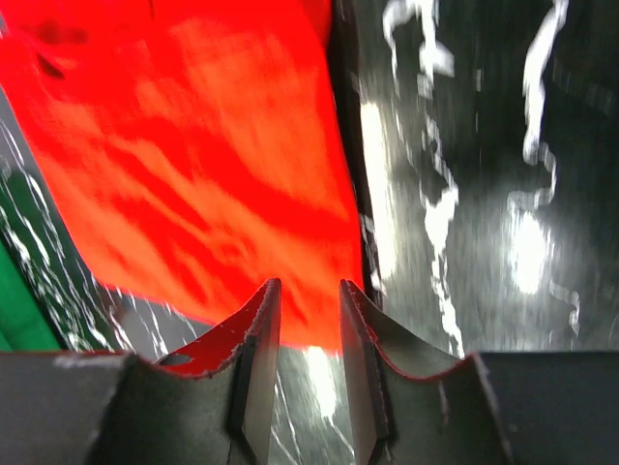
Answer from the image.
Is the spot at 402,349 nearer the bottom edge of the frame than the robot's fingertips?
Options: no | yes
yes
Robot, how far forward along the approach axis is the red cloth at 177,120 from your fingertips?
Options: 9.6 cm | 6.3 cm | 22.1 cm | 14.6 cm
9.6 cm
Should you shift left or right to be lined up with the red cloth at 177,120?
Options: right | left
left
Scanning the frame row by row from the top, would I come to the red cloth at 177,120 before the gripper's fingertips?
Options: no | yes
yes
